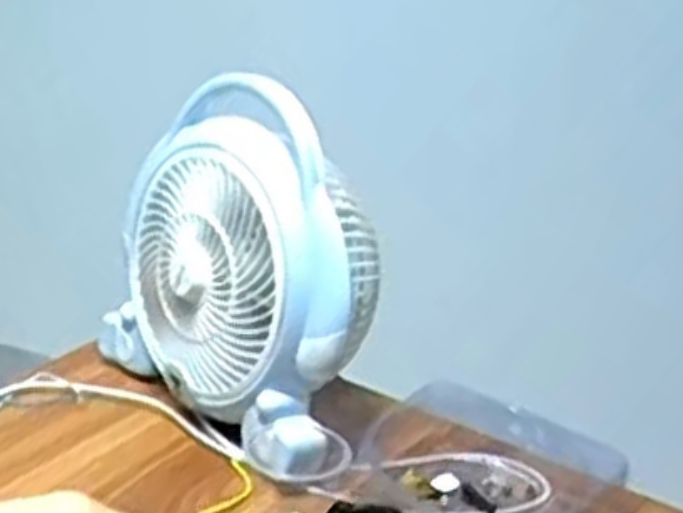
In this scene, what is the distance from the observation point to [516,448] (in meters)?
0.93

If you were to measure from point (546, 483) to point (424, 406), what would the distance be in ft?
0.43

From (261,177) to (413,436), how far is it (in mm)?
238

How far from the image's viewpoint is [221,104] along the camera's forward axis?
35.19 inches

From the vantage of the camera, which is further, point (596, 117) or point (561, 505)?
point (596, 117)

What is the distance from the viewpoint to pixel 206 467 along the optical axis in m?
0.86

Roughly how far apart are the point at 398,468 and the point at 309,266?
0.547ft

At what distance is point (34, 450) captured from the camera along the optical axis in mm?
876

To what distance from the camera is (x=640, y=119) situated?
0.92 metres

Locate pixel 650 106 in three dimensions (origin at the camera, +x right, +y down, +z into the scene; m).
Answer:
(0.232, -0.112, 0.916)

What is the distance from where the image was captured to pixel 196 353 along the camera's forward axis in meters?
0.89

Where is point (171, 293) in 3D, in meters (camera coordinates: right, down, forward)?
(-0.132, 0.028, 0.900)

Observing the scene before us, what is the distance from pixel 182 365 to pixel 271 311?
4.14 inches

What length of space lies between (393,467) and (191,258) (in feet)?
0.71

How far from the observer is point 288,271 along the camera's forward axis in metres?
0.83

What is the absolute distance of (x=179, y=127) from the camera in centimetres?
96.3

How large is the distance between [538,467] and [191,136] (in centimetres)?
37.2

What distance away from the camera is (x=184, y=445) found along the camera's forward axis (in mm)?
875

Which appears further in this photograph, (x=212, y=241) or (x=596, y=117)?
(x=596, y=117)

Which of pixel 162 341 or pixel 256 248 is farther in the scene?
pixel 162 341

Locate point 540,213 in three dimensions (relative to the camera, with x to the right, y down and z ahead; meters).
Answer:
(0.198, -0.042, 1.200)
